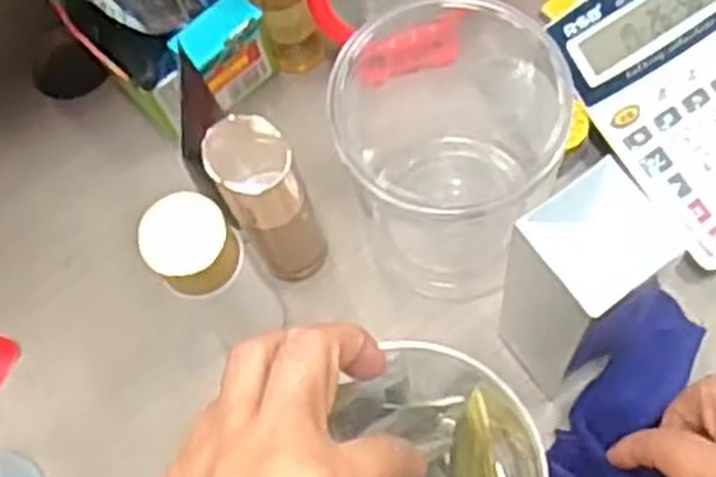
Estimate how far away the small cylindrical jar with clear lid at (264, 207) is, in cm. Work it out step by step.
Edge pixels: (222, 118), (317, 271)
True size ~ 9.3 cm
Size in the image = sqrt((317 - 222)**2 + (271 - 118)**2) = 180 px
Focal length ~ 940 px
Distance = focal length * true size / size in the image = 940 * 9.3 / 180 = 48.6 cm
